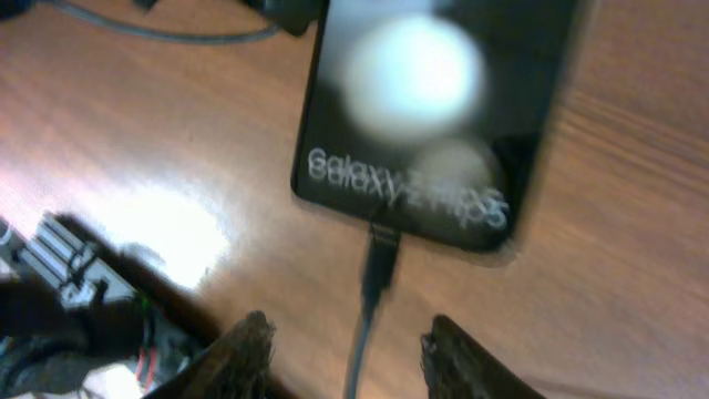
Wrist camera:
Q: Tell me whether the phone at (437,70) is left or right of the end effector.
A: right
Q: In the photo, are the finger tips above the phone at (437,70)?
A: no
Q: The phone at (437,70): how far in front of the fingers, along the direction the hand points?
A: 3.3 centimeters
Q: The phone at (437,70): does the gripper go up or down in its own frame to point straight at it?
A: up
